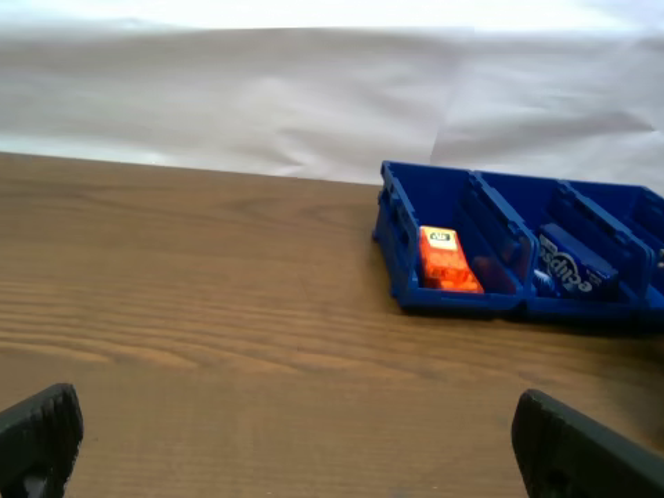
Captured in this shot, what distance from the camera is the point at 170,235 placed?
0.449 metres

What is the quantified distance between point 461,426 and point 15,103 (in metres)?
0.618

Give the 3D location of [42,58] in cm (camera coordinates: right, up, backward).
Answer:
(-35.1, 23.1, -50.7)

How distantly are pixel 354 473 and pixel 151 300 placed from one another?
8.26 inches

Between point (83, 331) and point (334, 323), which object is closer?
point (83, 331)

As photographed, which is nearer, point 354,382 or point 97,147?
point 354,382

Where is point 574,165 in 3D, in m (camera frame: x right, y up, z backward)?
(0.331, 0.115, -0.649)

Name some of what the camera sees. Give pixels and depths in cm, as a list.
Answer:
- white backdrop (269, 96): 55.6 cm
- blue-wrapped candy (565, 259): 43.6 cm

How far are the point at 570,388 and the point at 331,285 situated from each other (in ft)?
0.674

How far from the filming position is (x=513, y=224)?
402 millimetres

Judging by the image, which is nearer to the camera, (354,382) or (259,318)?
(354,382)

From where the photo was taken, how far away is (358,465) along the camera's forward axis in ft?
0.888

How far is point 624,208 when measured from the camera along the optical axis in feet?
1.755

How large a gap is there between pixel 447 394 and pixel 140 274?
0.899 feet

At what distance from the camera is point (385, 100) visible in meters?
0.570

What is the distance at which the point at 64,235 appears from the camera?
1.372 feet

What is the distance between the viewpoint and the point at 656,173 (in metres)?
0.671

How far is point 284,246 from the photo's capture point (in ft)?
1.531
